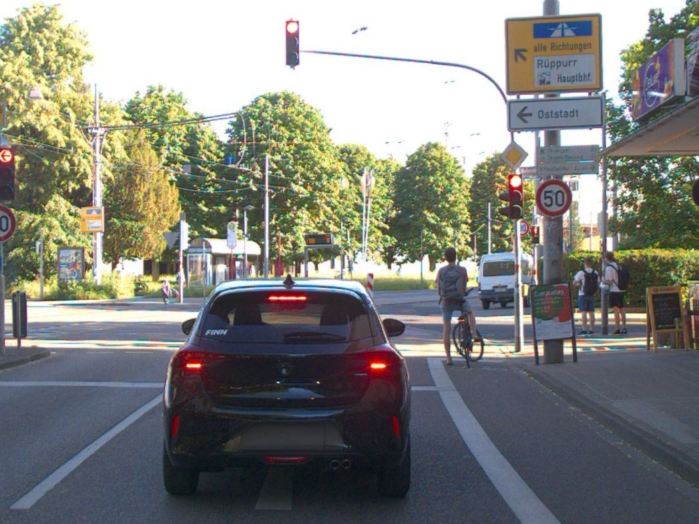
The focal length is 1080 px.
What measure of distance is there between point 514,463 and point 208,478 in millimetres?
2534

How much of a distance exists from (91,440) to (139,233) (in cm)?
5438

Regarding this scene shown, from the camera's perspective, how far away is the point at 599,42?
57.5 feet

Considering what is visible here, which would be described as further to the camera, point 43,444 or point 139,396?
point 139,396

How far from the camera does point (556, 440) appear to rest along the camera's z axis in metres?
9.84

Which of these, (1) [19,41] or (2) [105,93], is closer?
(1) [19,41]

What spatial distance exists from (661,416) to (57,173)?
5103 cm

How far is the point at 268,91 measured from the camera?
255 feet

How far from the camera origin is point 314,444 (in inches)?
270

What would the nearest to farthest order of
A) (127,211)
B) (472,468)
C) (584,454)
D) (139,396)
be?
(472,468)
(584,454)
(139,396)
(127,211)

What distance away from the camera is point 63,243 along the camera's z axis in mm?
60284

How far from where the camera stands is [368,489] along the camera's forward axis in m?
7.36

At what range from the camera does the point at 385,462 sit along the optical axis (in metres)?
6.96

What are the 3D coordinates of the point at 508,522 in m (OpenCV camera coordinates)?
(1.00, 1.56, 6.77)

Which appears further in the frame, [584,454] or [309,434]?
[584,454]

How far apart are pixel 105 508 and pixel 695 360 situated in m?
11.0

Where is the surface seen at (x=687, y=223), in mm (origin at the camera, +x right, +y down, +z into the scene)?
(12215, -1309, 39281)

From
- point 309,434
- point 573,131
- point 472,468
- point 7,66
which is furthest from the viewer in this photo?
point 7,66

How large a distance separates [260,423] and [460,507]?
4.72ft

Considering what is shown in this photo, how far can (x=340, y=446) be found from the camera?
682 centimetres

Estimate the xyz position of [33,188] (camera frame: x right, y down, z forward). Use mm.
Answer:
(-17187, -3814, 58350)

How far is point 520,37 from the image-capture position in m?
17.7

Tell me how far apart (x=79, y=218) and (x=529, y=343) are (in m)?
44.9
